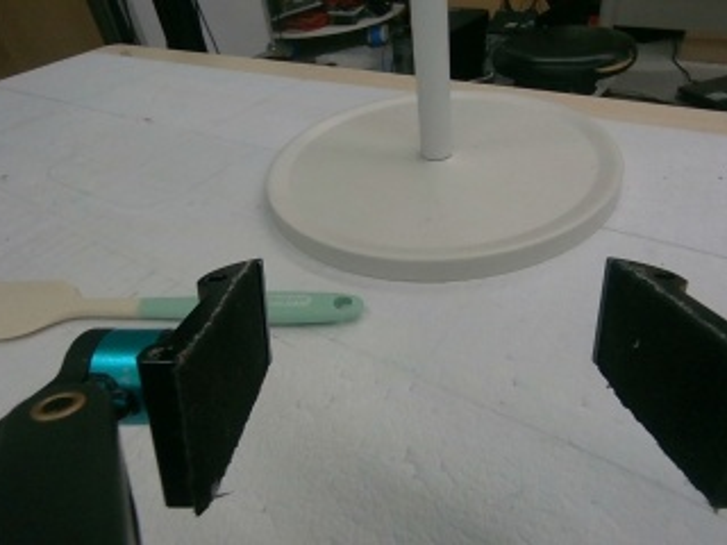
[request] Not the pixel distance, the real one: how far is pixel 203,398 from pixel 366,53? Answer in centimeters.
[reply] 233.7
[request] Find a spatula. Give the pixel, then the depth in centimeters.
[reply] 128,307, 23.5 centimeters
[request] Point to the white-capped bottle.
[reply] not in frame
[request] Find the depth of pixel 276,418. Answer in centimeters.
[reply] 17.9
